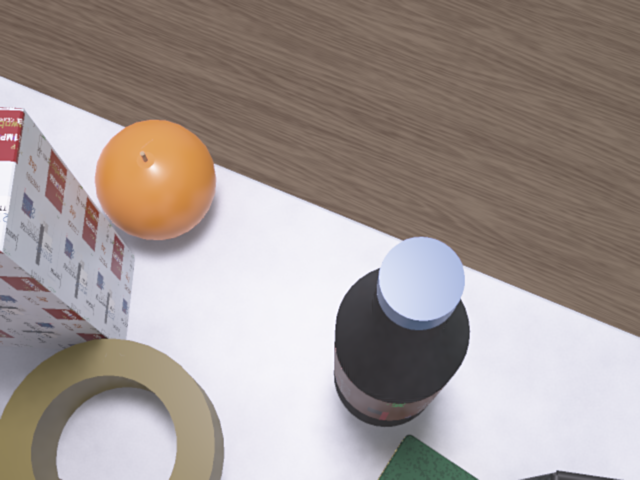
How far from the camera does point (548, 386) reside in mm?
548

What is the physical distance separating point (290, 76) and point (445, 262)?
1316 millimetres

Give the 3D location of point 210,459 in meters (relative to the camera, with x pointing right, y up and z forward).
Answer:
(-0.057, -0.114, 0.489)

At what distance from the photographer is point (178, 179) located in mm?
523

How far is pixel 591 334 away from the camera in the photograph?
55.6 cm

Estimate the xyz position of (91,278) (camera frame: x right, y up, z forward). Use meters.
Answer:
(-0.115, -0.019, 0.473)

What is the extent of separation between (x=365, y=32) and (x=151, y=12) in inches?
14.78

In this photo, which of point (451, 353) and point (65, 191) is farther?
point (65, 191)

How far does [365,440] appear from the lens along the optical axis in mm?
540

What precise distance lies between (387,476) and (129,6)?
4.320 ft

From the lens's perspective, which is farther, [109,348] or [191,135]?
[191,135]

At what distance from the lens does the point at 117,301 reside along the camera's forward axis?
531 millimetres

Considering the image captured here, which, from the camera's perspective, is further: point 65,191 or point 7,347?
point 7,347

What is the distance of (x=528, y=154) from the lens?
5.140 ft

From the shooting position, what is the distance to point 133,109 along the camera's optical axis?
159.7 cm

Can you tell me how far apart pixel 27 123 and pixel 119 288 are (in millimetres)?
181

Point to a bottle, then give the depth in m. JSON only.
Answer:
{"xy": [401, 333], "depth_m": 0.354}

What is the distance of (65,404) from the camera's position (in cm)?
52.1
